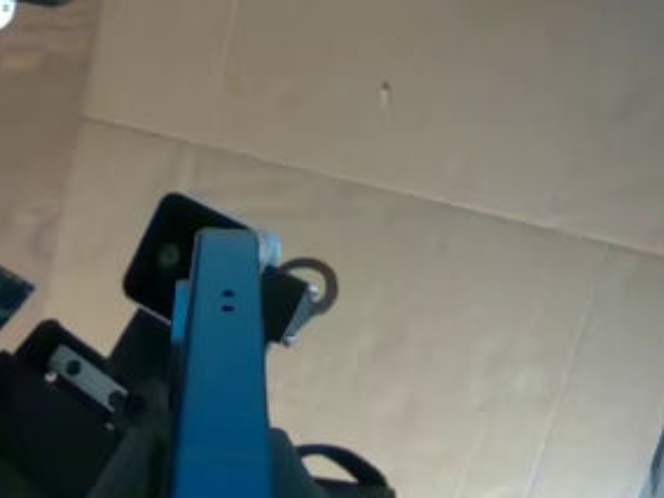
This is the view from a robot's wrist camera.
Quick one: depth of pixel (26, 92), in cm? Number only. 72.9
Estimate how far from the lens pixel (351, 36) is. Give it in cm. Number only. 88.7
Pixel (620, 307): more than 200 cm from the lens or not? No
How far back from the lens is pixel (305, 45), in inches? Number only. 35.1
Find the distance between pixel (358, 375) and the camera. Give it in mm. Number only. 974
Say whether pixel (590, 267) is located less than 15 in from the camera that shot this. No
